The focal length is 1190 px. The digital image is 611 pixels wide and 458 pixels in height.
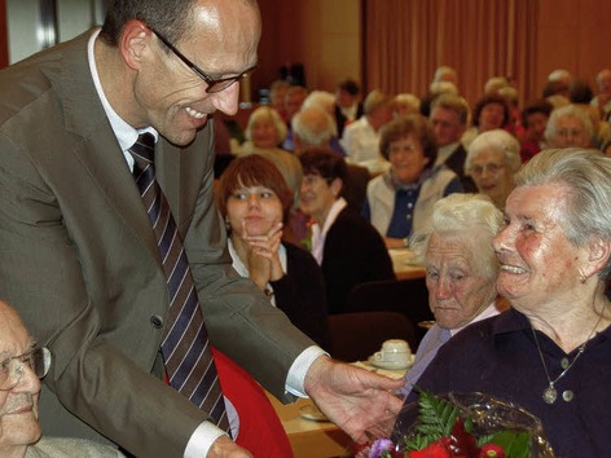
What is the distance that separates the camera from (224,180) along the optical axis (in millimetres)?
5240

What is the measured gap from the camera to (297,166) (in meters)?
6.19

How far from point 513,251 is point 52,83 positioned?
1.03 meters

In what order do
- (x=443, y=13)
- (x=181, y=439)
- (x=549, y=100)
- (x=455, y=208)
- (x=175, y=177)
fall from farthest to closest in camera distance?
(x=443, y=13) > (x=549, y=100) > (x=455, y=208) > (x=175, y=177) > (x=181, y=439)

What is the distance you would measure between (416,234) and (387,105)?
343 inches

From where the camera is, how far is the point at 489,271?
3.66 meters

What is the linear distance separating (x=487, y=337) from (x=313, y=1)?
57.6 feet

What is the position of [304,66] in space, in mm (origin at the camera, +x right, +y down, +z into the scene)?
(-11, -2757, 20157)

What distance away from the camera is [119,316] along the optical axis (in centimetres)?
240

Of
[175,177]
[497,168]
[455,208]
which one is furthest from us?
[497,168]

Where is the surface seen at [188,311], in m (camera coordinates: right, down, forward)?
(-0.25, 0.17, 2.52)

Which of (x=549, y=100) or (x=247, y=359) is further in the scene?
(x=549, y=100)

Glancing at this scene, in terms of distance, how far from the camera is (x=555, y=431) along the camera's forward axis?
2437mm

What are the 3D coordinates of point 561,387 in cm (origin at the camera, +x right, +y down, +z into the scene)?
(53, 33, 248)

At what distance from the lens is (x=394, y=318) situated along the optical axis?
15.2ft

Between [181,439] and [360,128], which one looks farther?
[360,128]

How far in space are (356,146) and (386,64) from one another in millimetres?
6107

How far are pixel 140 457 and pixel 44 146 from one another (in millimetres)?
611

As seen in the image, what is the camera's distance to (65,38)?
9550 millimetres

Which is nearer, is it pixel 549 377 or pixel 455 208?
pixel 549 377

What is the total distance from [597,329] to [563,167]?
1.17 feet

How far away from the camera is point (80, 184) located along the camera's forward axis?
89.8 inches

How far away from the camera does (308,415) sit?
3701 millimetres
